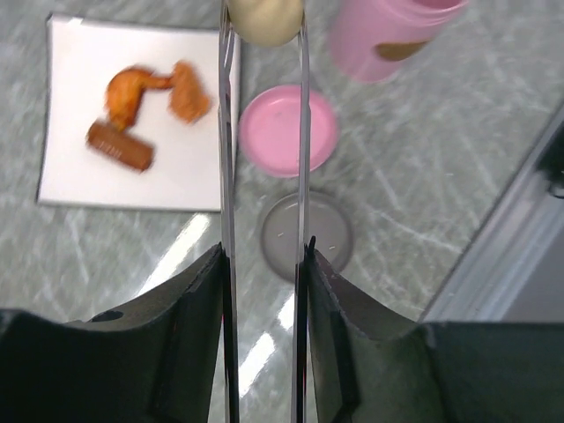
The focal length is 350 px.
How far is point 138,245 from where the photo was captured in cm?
40.9

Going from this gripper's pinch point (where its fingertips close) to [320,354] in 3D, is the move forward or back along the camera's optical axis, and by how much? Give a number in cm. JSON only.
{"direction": "back", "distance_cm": 5.6}

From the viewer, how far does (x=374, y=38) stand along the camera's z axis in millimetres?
345

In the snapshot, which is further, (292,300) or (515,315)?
(515,315)

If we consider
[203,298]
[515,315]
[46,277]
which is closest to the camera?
[203,298]

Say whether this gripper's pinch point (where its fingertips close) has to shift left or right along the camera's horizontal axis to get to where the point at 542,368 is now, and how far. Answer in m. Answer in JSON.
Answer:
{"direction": "right", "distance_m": 0.030}

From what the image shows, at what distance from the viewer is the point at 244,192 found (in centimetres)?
42.3

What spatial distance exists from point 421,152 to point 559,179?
19.6cm

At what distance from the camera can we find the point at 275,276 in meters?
0.425

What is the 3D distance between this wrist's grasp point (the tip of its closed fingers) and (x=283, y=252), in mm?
277

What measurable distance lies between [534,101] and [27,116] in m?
0.646

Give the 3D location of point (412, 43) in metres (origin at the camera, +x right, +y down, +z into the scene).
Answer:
(0.132, -0.169, 0.340)

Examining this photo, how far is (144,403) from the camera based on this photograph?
65 millimetres

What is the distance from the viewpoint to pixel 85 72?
1.289 feet

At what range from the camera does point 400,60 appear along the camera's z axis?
1.240 feet

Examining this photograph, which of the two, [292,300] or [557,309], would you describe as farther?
[557,309]

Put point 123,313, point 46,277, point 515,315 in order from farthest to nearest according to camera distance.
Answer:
point 515,315, point 46,277, point 123,313

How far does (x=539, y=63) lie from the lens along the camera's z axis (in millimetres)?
466

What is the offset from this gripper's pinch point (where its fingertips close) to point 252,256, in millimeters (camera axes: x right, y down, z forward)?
(-29, 34, 273)

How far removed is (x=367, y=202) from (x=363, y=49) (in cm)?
17.7

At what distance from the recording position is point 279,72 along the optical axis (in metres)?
0.430

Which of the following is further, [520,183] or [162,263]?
[520,183]

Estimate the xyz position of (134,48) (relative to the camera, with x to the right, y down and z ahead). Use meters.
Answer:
(-0.171, -0.194, 0.399)

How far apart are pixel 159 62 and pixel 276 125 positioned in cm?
15.6

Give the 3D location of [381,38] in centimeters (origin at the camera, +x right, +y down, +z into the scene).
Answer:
(10.0, -17.4, 34.0)

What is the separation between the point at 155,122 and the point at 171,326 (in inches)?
14.84

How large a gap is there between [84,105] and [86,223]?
0.137m
